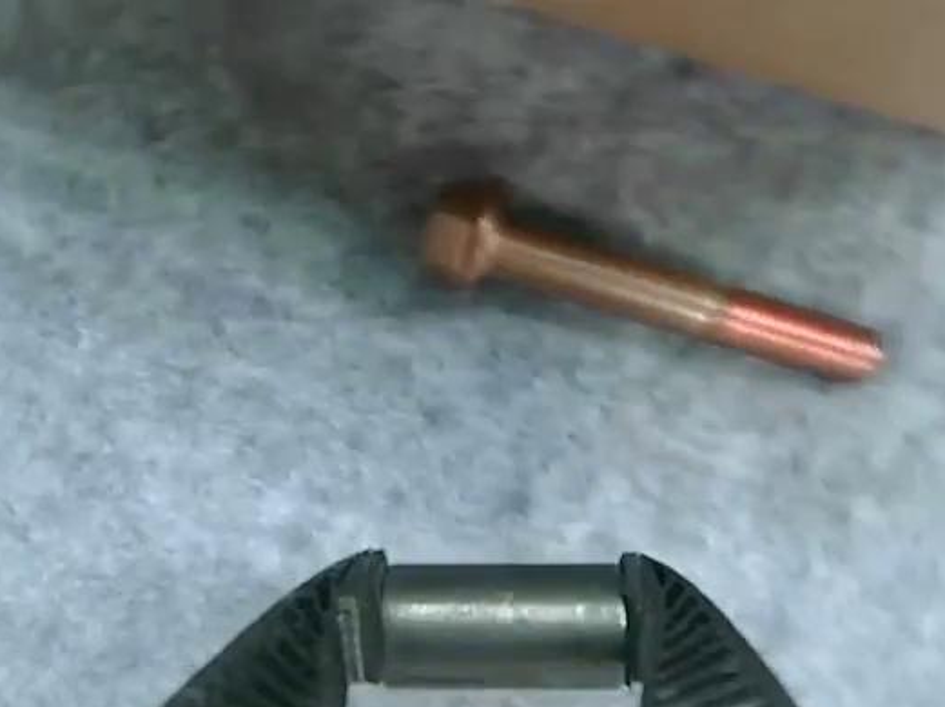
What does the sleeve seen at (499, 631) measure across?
1.6 cm
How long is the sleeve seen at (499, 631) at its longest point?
3.2 cm
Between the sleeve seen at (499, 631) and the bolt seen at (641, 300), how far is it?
5.4 cm
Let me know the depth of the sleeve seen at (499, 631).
10.9 cm
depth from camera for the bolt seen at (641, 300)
12.7 cm
